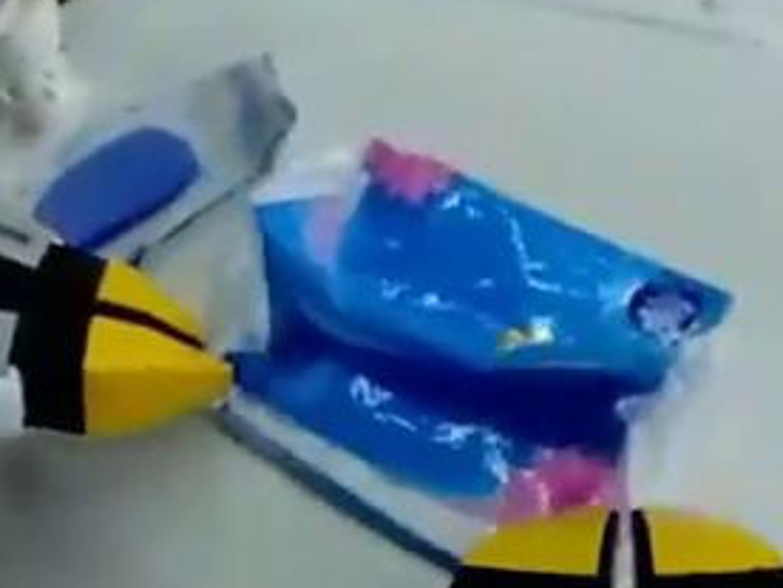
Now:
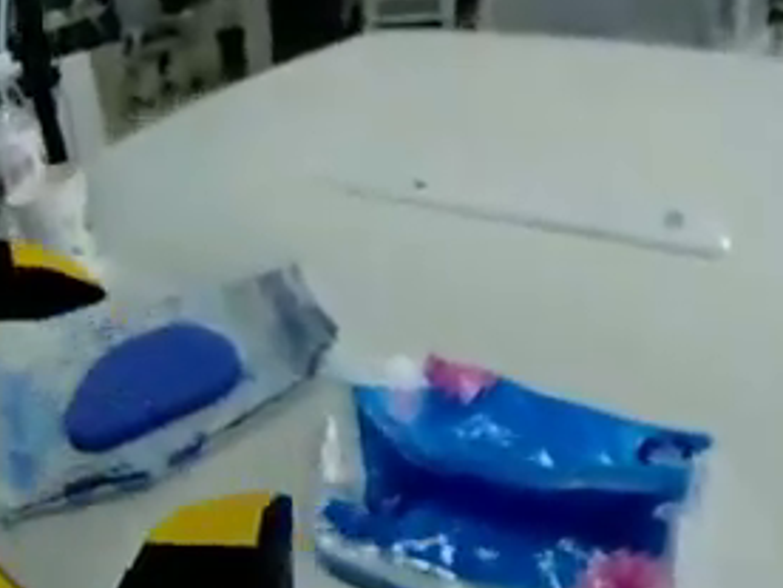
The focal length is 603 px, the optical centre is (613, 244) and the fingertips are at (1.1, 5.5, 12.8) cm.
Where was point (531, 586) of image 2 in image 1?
[451, 482]
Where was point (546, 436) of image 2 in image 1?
[500, 278]
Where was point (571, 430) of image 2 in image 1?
[539, 267]
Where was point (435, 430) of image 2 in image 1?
[352, 274]
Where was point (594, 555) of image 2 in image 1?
[536, 452]
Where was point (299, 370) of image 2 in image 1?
[254, 164]
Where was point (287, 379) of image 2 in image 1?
[241, 175]
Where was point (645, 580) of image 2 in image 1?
[594, 491]
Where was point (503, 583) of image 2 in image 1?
[418, 474]
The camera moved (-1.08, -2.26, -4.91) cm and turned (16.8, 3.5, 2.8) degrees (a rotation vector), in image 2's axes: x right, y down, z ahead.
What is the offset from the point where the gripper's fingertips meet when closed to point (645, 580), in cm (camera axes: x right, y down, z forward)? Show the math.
In image 1: (594, 491)
Lens distortion: too large to triangulate
Depth ≈ 17.6 cm
Right of the camera ≈ 1.0 cm
Down from the camera ≈ 11.1 cm
From the fingertips = (right, down, depth) − fingertips = (1.0, 11.1, 17.6) − (1.1, 5.5, 12.8) = (-0.1, 5.6, 4.8) cm
Between the fingers? no
